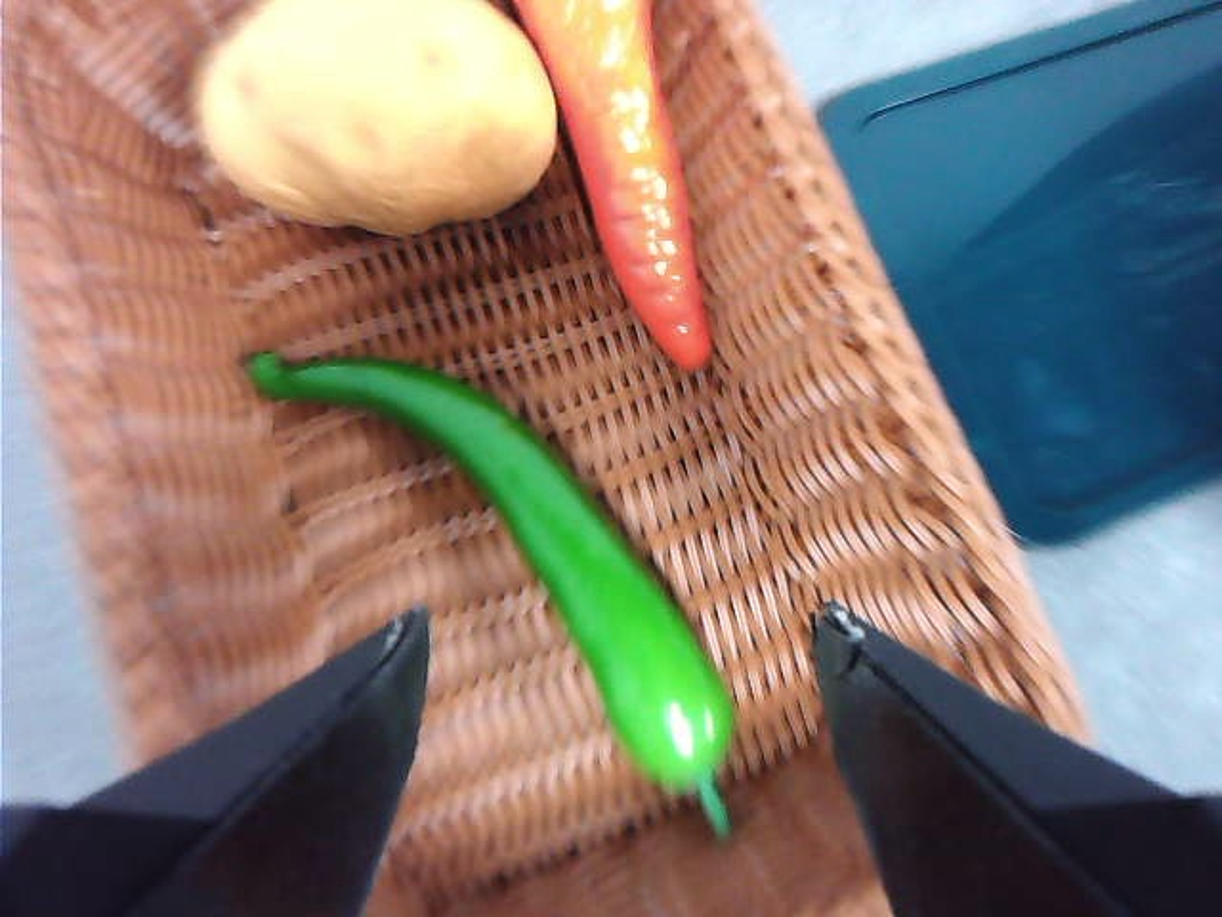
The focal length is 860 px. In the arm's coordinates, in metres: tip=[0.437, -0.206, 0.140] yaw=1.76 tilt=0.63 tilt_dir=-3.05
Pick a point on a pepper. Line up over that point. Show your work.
Pepper: at (573, 543)
Where the gripper would land: (602, 658)
Error right in the picture ≈ -0.007 m
Error up in the picture ≈ 0.028 m
Picture right, in the arm's axes = (cos(yaw), sin(yaw)) = (cos(1.76), sin(1.76)) = (-0.188, 0.982)
Picture up, in the arm's axes = (-sin(yaw), cos(yaw)) = (-0.982, -0.188)
Move = error right × picture right + error up × picture up = -0.007 × (-0.188, 0.982) + 0.028 × (-0.982, -0.188) = (-0.026, -0.012) m
Goal = tip + move = (0.437, -0.206) + (-0.026, -0.012) = (0.411, -0.218) m
Distance to move = √((-0.026)² + (-0.012)²) = 0.029 m
Lined up already (within 0.02 m)? 0.029 ≥ 0.02, so no
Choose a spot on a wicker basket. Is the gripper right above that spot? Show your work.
Wicker basket: at (823, 478)
Where the gripper would land: (602, 658)
Error right in the picture ≈ 0.061 m
Error up in the picture ≈ 0.047 m
Picture right, in the arm's axes = (cos(yaw), sin(yaw)) = (cos(1.76), sin(1.76)) = (-0.188, 0.982)
Picture up, in the arm's axes = (-sin(yaw), cos(yaw)) = (-0.982, -0.188)
Move = error right × picture right + error up × picture up = 0.061 × (-0.188, 0.982) + 0.047 × (-0.982, -0.188) = (-0.058, 0.051) m
Goal = tip + move = (0.437, -0.206) + (-0.058, 0.051) = (0.379, -0.155) m
Distance to move = √((-0.058)² + 0.051²) = 0.077 m
Lined up (within 0.02 m)? 0.077 ≥ 0.02, so no
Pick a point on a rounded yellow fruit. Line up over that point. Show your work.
Rounded yellow fruit: at (373, 113)
Where the gripper would land: (602, 658)
Error right in the picture ≈ -0.058 m
Error up in the picture ≈ 0.131 m
Picture right, in the arm's axes = (cos(yaw), sin(yaw)) = (cos(1.76), sin(1.76)) = (-0.188, 0.982)
Picture up, in the arm's axes = (-sin(yaw), cos(yaw)) = (-0.982, -0.188)
Move = error right × picture right + error up × picture up = -0.058 × (-0.188, 0.982) + 0.131 × (-0.982, -0.188) = (-0.118, -0.082) m
Goal = tip + move = (0.437, -0.206) + (-0.118, -0.082) = (0.319, -0.288) m
Distance to move = √((-0.118)² + (-0.082)²) = 0.144 m
Lined up already (within 0.02 m)? 0.144 ≥ 0.02, so no
